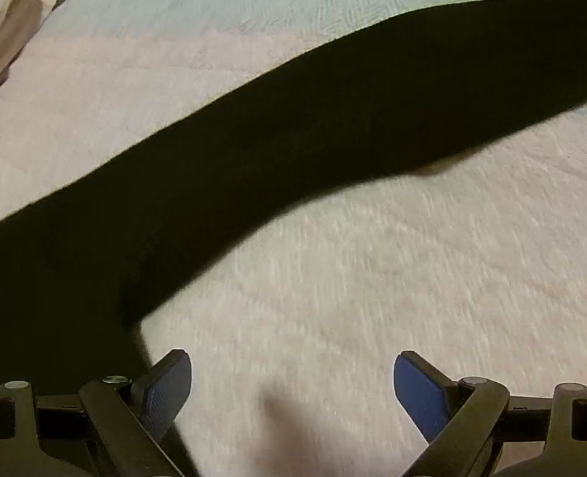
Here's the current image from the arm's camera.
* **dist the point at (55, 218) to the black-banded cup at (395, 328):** Not in the image.
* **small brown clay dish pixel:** Not in this picture.
* **the black sweater at (25, 292) distance from viewpoint:** 32 cm.
